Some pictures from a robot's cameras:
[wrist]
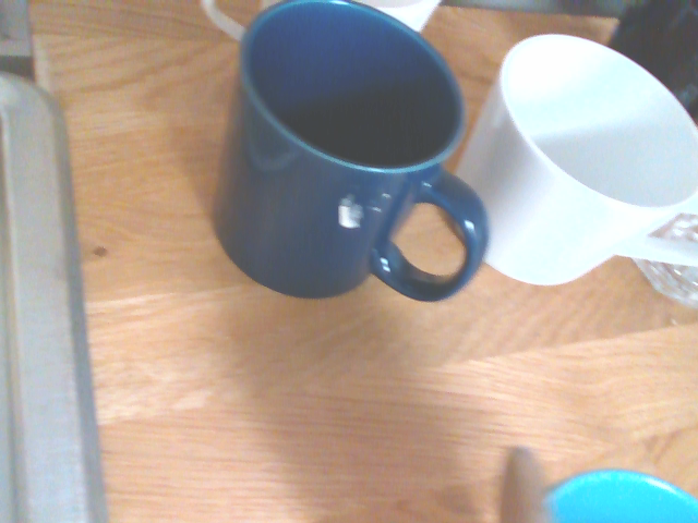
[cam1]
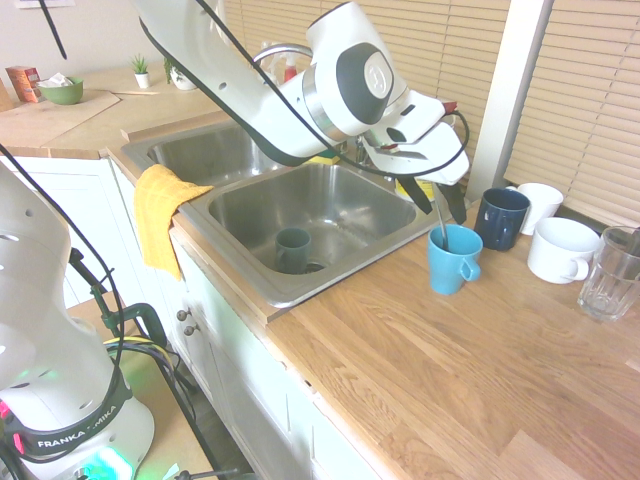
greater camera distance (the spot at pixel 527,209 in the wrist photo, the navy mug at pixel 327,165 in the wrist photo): The spot at pixel 527,209 in the wrist photo
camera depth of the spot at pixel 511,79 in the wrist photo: 332 millimetres
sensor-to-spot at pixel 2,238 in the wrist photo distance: 277 millimetres
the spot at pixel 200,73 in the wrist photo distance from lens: 365 millimetres
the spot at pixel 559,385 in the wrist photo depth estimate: 333 millimetres
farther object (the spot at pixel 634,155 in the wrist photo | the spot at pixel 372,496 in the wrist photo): The spot at pixel 634,155 in the wrist photo
